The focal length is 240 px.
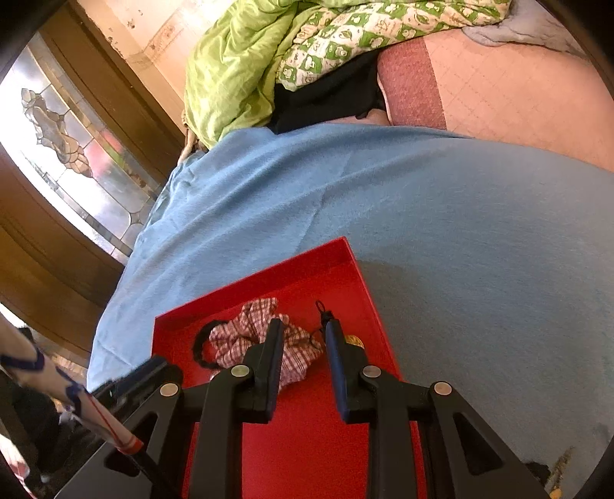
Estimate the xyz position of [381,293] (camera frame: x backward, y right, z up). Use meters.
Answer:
(-0.196, 0.068, -0.025)

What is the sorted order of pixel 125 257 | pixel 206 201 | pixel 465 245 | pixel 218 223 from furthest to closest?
pixel 125 257 → pixel 206 201 → pixel 218 223 → pixel 465 245

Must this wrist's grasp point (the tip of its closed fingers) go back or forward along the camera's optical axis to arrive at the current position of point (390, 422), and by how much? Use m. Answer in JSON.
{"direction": "back", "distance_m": 0.077}

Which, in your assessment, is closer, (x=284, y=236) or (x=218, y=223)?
(x=284, y=236)

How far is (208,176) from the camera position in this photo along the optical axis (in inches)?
18.02

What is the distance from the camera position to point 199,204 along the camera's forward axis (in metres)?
0.379

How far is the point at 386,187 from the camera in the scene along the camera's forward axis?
0.858ft

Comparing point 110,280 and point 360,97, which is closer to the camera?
point 360,97

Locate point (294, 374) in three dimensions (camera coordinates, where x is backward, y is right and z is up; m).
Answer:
(-0.152, -0.006, -0.077)

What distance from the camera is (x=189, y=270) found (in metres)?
0.299

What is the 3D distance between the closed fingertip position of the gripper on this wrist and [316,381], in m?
0.072

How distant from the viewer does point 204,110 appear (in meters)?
0.405

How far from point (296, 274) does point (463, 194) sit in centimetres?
20.8

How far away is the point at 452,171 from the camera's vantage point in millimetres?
236

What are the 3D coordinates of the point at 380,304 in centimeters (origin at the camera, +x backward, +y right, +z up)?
(-19.1, 6.6, -3.4)

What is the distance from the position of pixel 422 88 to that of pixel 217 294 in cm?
41.9

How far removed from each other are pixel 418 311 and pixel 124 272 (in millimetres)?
568

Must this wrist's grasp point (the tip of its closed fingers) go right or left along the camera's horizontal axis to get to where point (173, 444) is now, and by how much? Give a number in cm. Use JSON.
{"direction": "left", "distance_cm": 3.9}

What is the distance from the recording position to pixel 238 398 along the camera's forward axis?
0.068 meters

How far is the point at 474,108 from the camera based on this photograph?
0.230 meters

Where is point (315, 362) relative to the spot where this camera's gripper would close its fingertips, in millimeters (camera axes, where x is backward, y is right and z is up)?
(-51, 9, -43)

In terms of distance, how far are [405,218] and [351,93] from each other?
1.003 ft

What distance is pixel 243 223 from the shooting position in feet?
1.003

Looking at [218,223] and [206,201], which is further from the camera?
[206,201]

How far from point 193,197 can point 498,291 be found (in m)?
0.479

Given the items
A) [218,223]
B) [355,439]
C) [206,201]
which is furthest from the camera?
[206,201]
